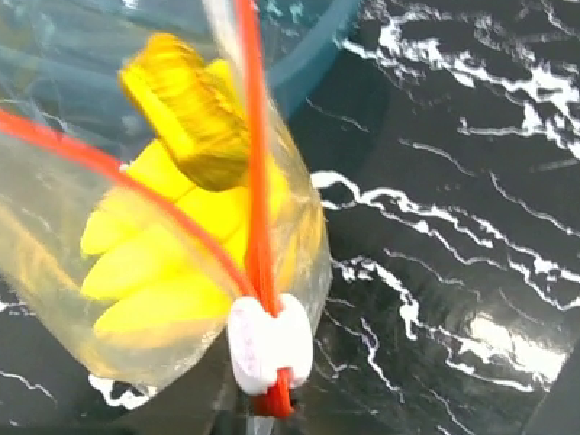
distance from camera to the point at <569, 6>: 43.6 centimetres.
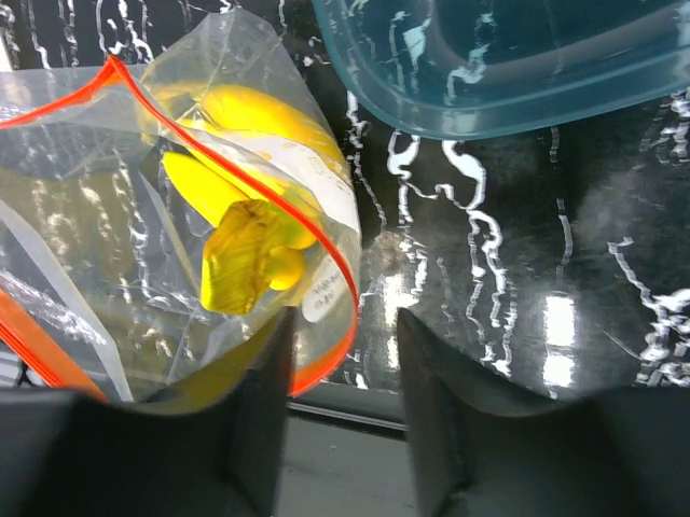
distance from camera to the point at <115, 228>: 43.3 centimetres.
